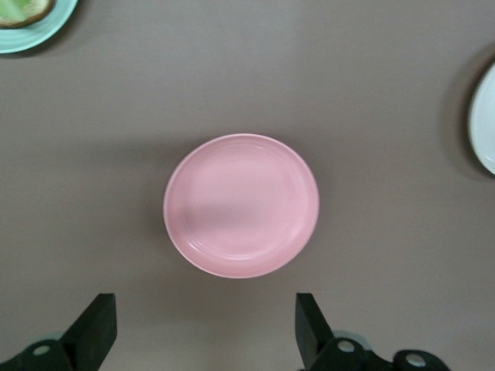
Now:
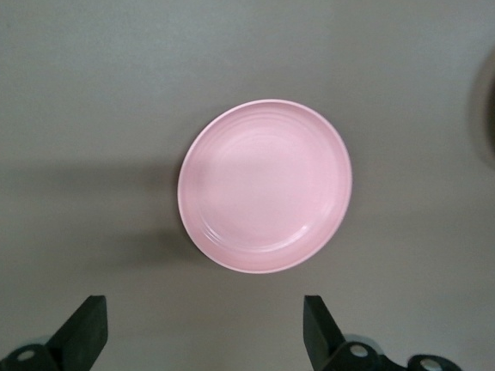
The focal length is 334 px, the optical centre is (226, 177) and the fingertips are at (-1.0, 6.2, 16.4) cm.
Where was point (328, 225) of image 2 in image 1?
[300, 236]
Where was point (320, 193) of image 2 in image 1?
[293, 209]
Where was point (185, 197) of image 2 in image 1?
[170, 214]
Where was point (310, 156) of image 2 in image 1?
[281, 178]
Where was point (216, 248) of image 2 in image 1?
[201, 256]
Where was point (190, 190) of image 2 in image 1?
[175, 207]
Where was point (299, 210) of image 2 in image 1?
[274, 224]
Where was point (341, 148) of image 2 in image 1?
[306, 171]
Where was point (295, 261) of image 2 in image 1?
[272, 267]
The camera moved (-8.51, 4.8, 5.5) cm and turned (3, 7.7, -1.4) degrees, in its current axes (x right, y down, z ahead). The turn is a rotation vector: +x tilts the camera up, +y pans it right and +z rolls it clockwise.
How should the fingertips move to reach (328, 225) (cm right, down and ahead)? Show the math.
In image 1: (300, 236)
Lens distortion: small
With the camera's turn undone = (300, 236) rotated by (-3, -7.7, 1.4) degrees = (253, 254)
Parallax in x = 253 - 328 = -75 px
Pixels from centre = 253 - 226 = 27 px
Depth = (focal length * move right - pixels from centre * move ahead) / parallax = (334 * (-8.51) - 27 * 5.5) / (-75) = (-2842.34 - 148.5) / (-75) = -2990.84 / (-75) = 39.9 cm
Right of the camera = (x - centre x) * depth / focal length = (328 - 226) * 39.9 / 334 = 12.2 cm
Down from the camera = (y - centre y) * depth / focal length = (225 - 177) * 39.9 / 334 = 5.7 cm
Offset = (right, down, depth) - fingertips = (12.2, 5.7, 39.9) - (-1.0, 6.2, 16.4) = (13.2, -0.5, 23.5) cm
Would closing now pinch that exact spot? no
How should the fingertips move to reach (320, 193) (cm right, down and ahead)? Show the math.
In image 1: (293, 209)
Lens distortion: small
With the camera's turn undone = (293, 209) rotated by (-3, -7.7, 1.4) degrees = (247, 227)
Parallax in x = 247 - 320 = -73 px
Pixels from centre = 247 - 226 = 21 px
Depth = (focal length * move right - pixels from centre * move ahead) / parallax = (334 * (-8.51) - 21 * 5.5) / (-73) = (-2842.34 - 115.5) / (-73) = -2957.84 / (-73) = 40.5 cm
Right of the camera = (x - centre x) * depth / focal length = (320 - 226) * 40.5 / 334 = 11.4 cm
Down from the camera = (y - centre y) * depth / focal length = (193 - 177) * 40.5 / 334 = 1.9 cm
Offset = (right, down, depth) - fingertips = (11.4, 1.9, 40.5) - (-1.0, 6.2, 16.4) = (12.4, -4.3, 24.1) cm
Would closing now pinch that exact spot? no
